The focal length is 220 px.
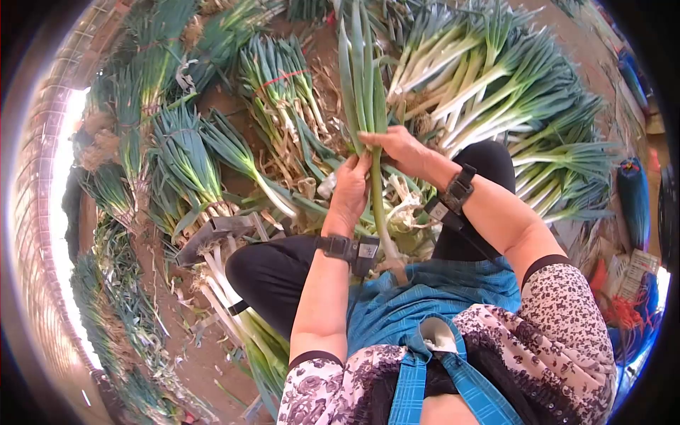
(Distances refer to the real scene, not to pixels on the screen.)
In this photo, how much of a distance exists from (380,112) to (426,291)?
32.5 centimetres

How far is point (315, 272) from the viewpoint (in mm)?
329

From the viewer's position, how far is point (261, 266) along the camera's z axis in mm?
407

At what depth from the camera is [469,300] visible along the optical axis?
0.302 metres

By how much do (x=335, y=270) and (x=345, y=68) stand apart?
415 millimetres

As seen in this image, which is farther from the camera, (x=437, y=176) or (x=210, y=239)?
(x=210, y=239)

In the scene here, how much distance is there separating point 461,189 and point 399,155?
113 millimetres

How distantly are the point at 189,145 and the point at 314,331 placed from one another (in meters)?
0.998

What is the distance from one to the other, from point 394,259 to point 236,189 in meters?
0.822

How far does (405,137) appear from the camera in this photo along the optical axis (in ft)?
1.081

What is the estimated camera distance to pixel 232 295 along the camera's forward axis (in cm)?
61.4

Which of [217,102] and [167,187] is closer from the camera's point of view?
[167,187]

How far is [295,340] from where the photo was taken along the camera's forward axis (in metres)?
0.289

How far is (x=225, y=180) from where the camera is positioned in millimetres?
929

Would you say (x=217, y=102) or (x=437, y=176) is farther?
(x=217, y=102)

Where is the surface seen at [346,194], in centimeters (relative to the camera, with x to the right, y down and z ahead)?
(0.4, -3.7, 34.5)

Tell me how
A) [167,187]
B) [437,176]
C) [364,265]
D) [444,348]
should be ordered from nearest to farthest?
[444,348], [437,176], [364,265], [167,187]

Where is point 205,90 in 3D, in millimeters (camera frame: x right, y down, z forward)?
(-823, -757, 928)

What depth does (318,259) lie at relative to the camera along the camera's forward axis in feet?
1.107

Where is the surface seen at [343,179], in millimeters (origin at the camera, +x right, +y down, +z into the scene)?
(-1, -64, 357)

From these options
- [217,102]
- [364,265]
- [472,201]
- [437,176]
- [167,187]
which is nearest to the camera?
[472,201]

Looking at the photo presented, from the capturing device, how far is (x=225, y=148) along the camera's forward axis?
883 millimetres

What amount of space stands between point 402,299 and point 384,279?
0.138 metres
